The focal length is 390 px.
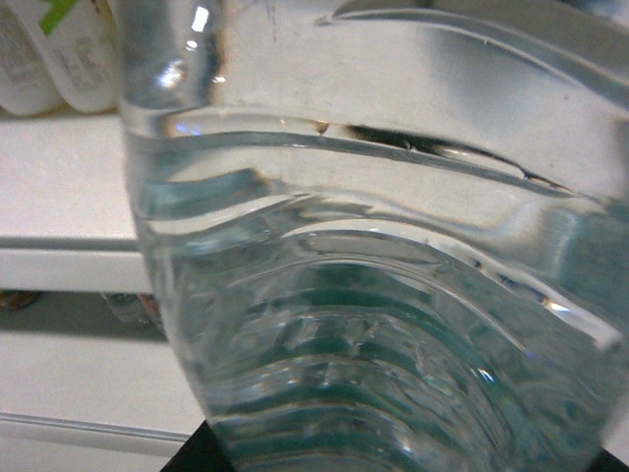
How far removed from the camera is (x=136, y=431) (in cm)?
44.1

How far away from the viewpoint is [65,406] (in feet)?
1.534

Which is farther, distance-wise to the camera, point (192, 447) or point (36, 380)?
point (36, 380)

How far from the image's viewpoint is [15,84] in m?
0.317

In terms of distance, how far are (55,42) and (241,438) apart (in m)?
0.325

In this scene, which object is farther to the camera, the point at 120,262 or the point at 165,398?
the point at 165,398

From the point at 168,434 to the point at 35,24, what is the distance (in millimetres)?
394

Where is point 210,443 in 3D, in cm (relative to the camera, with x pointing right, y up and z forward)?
(-2.4, -4.3, 8.4)

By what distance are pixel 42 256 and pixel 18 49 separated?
187 mm

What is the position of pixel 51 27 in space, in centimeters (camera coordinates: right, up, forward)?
(-18.9, 15.3, 27.7)

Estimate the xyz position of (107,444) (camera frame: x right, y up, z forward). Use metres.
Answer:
(-0.244, -0.229, 0.449)

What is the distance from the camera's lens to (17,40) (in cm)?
28.9

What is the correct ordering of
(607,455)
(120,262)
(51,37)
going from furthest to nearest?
1. (51,37)
2. (120,262)
3. (607,455)

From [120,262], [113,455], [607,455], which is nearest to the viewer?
[607,455]

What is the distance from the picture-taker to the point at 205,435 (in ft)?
0.284

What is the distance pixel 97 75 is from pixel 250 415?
0.317m

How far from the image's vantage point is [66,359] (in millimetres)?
513

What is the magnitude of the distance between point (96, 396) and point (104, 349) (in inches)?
2.55

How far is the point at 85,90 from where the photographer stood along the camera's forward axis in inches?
12.08

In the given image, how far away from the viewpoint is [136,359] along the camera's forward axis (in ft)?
1.636

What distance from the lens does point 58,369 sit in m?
0.504

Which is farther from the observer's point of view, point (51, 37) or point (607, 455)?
point (51, 37)

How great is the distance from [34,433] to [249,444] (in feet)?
1.753
